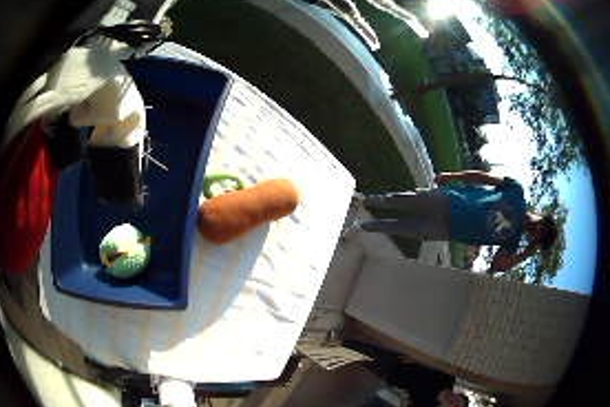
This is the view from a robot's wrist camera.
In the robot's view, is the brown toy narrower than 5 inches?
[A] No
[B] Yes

[B]

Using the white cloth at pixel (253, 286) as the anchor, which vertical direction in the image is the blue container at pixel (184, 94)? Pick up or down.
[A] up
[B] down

[A]

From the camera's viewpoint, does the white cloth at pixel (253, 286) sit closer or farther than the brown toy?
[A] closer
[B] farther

[B]

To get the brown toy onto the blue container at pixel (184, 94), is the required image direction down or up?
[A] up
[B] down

[A]

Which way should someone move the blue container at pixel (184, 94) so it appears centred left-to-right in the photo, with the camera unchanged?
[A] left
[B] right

[B]

